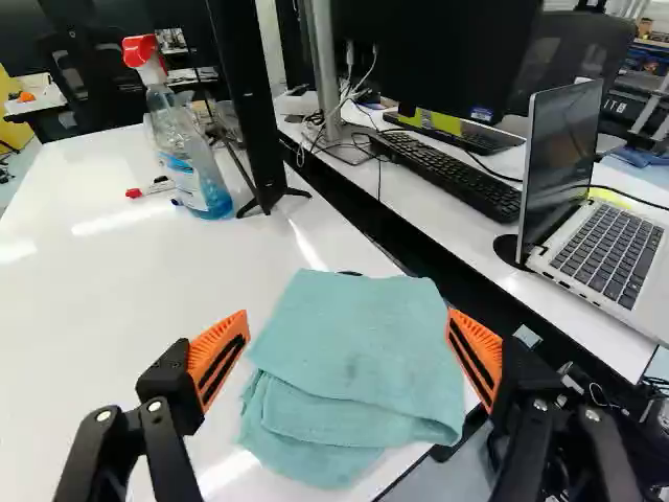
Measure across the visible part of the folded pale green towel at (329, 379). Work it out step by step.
Real size ≈ 21.2 cm
Edge pixels: (252, 374), (464, 389)
Size in the image = √((464 - 252)² + (389 - 374)²) = 213 px
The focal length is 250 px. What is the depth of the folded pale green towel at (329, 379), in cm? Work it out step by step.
Distance from the camera = focal length · real size / size in the image = 250 · 21.2 / 213 = 24.9 cm
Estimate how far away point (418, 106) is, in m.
0.523
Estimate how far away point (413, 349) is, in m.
0.256
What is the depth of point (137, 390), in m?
0.102
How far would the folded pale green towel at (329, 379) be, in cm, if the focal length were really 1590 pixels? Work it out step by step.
Distance from the camera = focal length · real size / size in the image = 1590 · 21.2 / 213 = 158.3 cm
